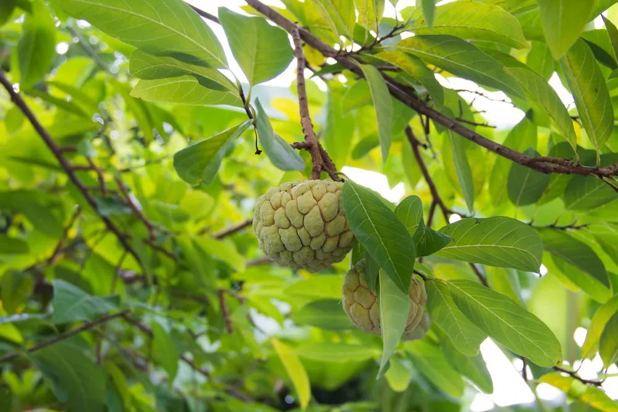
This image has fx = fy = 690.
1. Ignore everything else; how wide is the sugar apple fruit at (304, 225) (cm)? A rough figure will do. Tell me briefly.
Close to 7 cm.
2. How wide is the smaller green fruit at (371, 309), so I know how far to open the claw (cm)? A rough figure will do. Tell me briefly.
The smaller green fruit at (371, 309): about 7 cm.
